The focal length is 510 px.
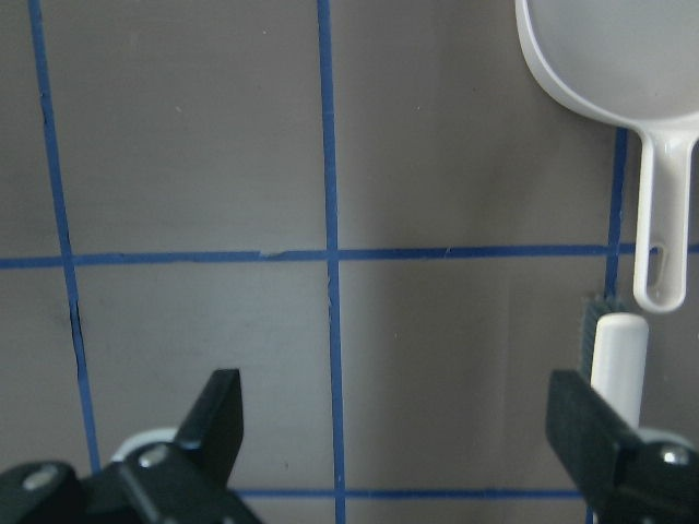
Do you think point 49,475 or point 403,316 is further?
point 403,316

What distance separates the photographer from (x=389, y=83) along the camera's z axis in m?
0.417

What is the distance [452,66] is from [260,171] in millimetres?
182

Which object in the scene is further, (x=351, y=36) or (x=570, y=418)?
(x=351, y=36)

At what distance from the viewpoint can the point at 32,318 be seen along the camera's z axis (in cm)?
46.0

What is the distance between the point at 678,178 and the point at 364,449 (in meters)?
0.339

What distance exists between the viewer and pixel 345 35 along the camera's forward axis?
16.24 inches

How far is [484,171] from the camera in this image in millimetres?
425

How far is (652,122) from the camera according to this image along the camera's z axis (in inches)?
15.83

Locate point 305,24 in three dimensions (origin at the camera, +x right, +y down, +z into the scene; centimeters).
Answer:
(-4.0, -19.3, 41.2)

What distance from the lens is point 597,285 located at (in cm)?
43.2

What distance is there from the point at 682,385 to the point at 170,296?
45.6 centimetres

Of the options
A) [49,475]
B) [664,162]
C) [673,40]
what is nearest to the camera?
[49,475]

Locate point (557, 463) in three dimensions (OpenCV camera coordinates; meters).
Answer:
(0.182, 0.182, 0.452)

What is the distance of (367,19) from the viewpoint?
41.0 cm

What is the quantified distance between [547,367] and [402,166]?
0.216 metres

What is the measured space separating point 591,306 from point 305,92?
11.95 inches

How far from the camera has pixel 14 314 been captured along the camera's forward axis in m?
0.460

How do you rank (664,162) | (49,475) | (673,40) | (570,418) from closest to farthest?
(49,475) → (570,418) → (664,162) → (673,40)

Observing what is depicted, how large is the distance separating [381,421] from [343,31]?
33.7 centimetres

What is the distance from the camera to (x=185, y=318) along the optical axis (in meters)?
0.452

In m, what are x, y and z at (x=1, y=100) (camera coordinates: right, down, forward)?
(-0.304, -0.138, 0.433)
